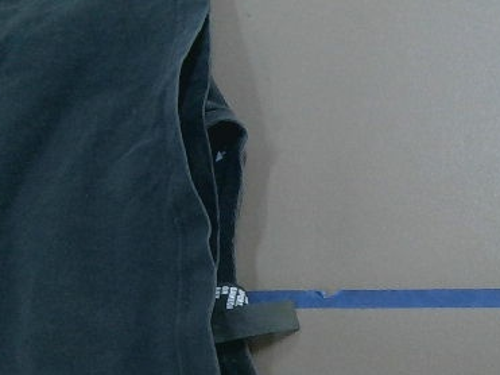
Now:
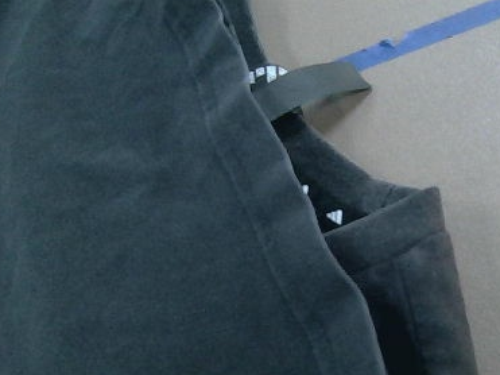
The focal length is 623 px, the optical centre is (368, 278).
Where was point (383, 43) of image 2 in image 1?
[318, 292]
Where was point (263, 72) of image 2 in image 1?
[227, 291]
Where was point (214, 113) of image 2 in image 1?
[183, 316]
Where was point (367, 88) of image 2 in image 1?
[296, 329]
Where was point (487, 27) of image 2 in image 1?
[388, 314]
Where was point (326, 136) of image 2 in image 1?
[256, 358]
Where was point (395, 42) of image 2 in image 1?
[327, 295]
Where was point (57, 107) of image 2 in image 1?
[75, 253]
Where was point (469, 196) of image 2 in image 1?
out of view
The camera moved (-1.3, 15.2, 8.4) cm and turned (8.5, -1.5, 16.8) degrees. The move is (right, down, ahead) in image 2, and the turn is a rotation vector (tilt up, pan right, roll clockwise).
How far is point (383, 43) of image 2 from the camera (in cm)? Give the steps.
Match in image 1: (318, 292)
Lens distortion: small
With the camera's turn undone = (318, 292) rotated by (-8.5, 1.5, -16.8) degrees = (353, 396)
Shift in y = 396 - 43 = 353 px
Pixels from centre = 396 - 278 = 118 px
Depth = (focal length · move down - pixels from centre · move ahead) / shift = (623 · 15.2 - 118 · 8.4) / 353 = (9469.6 - 991.2) / 353 = 8478.4 / 353 = 24.0 cm
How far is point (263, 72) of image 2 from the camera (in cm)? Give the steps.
Match in image 1: (227, 291)
Lens distortion: small
With the camera's turn undone = (227, 291) rotated by (-8.5, 1.5, -16.8) degrees = (265, 421)
Shift in y = 421 - 72 = 349 px
Pixels from centre = 421 - 278 = 143 px
Depth = (focal length · move down - pixels from centre · move ahead) / shift = (623 · 15.2 - 143 · 8.4) / 349 = (9469.6 - 1201.2) / 349 = 8268.4 / 349 = 23.7 cm
